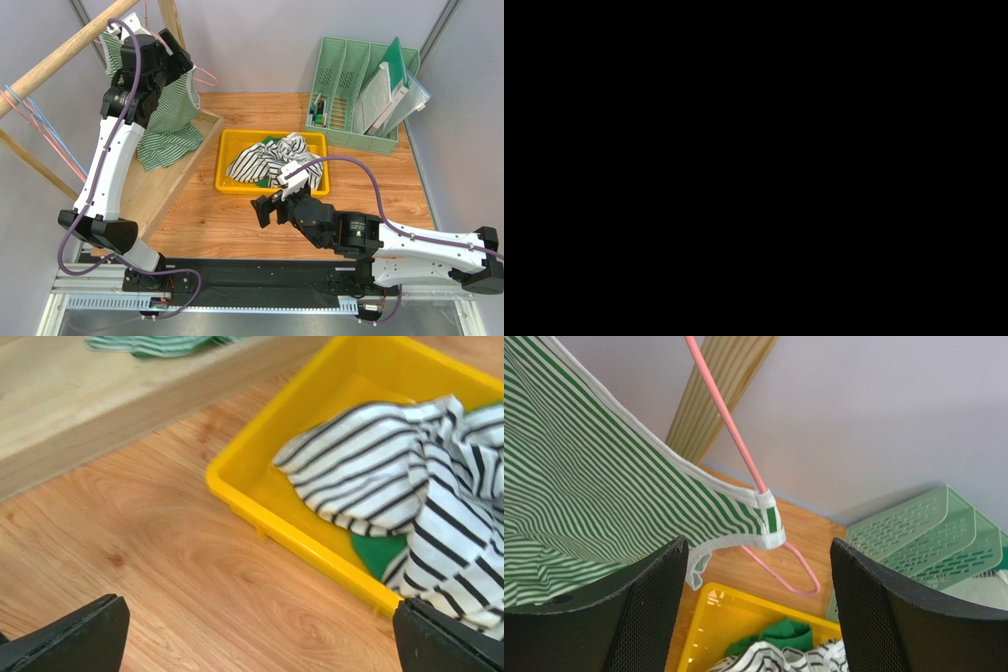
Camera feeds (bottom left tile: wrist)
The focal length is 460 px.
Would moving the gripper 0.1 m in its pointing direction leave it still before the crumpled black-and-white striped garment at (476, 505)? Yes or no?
Yes
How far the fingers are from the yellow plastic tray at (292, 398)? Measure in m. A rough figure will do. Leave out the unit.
0.34
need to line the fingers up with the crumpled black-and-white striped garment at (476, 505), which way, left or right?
right
